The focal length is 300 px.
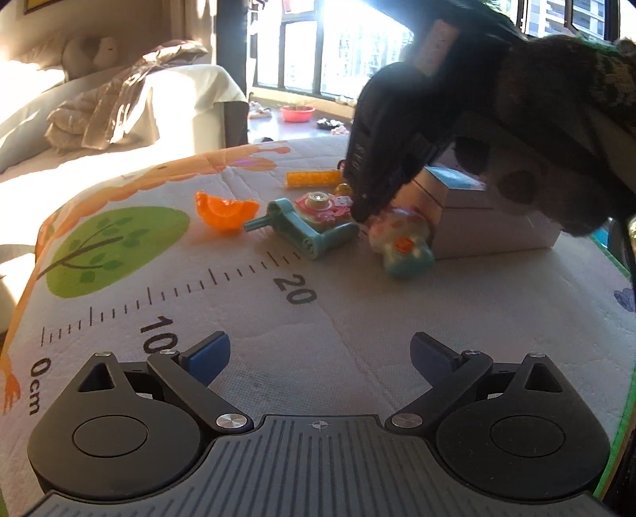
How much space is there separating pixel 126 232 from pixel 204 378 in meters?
0.221

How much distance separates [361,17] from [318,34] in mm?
537

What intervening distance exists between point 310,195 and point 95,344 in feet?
0.716

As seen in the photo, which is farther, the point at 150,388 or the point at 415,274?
the point at 415,274

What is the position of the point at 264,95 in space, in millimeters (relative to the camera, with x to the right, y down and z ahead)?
(-685, -2146, 3387)

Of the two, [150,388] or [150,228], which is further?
[150,228]

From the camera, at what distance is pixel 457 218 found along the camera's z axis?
22.3 centimetres

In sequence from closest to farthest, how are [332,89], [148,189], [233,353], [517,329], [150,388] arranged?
[150,388], [233,353], [517,329], [148,189], [332,89]

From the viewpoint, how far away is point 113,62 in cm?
91.7

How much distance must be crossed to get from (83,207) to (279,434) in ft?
1.296

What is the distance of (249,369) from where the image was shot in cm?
15.9

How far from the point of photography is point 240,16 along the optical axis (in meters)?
1.000

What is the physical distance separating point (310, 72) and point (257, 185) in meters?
3.327

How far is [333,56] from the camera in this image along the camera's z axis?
2.660m

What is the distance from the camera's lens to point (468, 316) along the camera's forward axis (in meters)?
0.198

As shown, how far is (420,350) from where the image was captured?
0.400 feet

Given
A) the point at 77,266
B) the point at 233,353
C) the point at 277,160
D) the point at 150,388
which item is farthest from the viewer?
the point at 277,160

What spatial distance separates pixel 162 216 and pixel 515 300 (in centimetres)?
34.6

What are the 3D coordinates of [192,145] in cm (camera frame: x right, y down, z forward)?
(-39.1, -36.2, 82.5)

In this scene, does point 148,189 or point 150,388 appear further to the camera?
point 148,189

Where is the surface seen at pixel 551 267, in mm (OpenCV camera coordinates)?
(254, 7, 249)

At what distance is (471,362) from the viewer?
8.5cm

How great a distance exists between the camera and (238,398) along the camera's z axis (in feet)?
0.472
